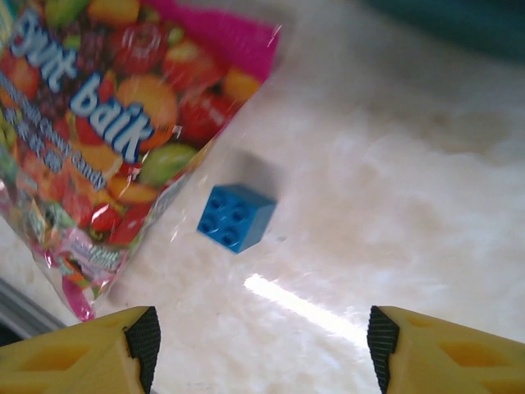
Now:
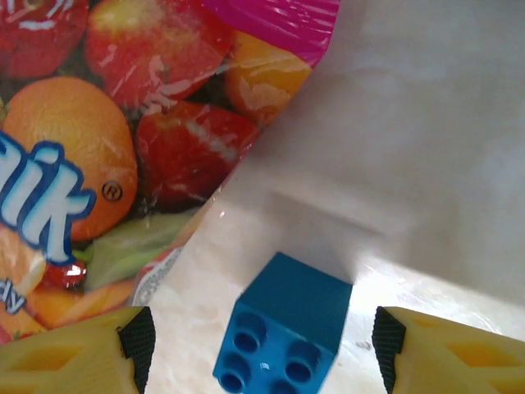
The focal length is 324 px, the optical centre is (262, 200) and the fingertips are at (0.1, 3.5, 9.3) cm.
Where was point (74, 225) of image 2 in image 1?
[141, 143]
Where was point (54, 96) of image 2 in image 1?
[143, 84]
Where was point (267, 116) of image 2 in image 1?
[239, 105]
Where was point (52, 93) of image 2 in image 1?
[142, 82]
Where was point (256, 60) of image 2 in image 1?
[236, 78]
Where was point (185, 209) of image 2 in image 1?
[196, 145]
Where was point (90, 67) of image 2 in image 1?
[162, 73]
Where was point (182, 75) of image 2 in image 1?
[203, 81]
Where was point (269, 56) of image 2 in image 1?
[242, 77]
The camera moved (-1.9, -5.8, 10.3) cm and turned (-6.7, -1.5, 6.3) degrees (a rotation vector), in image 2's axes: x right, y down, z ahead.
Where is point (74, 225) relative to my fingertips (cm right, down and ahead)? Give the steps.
Same point in image 1: (141, 143)
Lens distortion: small
Corrected for the turn = (141, 143) rotated by (6.7, 1.5, -6.3) degrees = (140, 117)
Disparity in y = 117 - 225 = -108 px
Pixels from centre = 117 - 200 = -83 px
Depth = (focal length * move down - pixels from centre * move ahead) / disparity = (324 * (-5.8) - (-83) * 10.3) / (-108) = (-1879.2 - (-854.9)) / (-108) = -1024.3 / (-108) = 9.5 cm
Right of the camera = (x - centre x) * depth / focal length = (74 - 262) * 9.5 / 324 = -5.5 cm
Down from the camera = (y - centre y) * depth / focal length = (225 - 200) * 9.5 / 324 = 0.7 cm
From the fingertips = (right, down, depth) - fingertips = (-5.5, 0.7, 9.5) - (0.1, 3.5, 9.3) = (-5.6, -2.8, 0.2) cm
Would the fingertips close on that exact spot? no
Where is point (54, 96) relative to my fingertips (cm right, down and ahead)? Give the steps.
Same point in image 1: (143, 84)
Lens distortion: small
Corrected for the turn = (143, 84) rotated by (6.7, 1.5, -6.3) degrees = (133, 55)
Disparity in x = 133 - 54 = 79 px
Pixels from centre = 133 - 262 = -129 px
Depth = (focal length * move right - pixels from centre * move ahead) / disparity = (324 * (-1.9) - (-129) * 10.3) / 79 = (-615.6 - (-1328.7)) / 79 = 713.1 / 79 = 9.0 cm
Right of the camera = (x - centre x) * depth / focal length = (54 - 262) * 9.0 / 324 = -5.8 cm
Down from the camera = (y - centre y) * depth / focal length = (96 - 200) * 9.0 / 324 = -2.9 cm
From the fingertips = (right, down, depth) - fingertips = (-5.8, -2.9, 9.0) - (0.1, 3.5, 9.3) = (-5.9, -6.4, -0.3) cm
Would the fingertips close on that exact spot? no
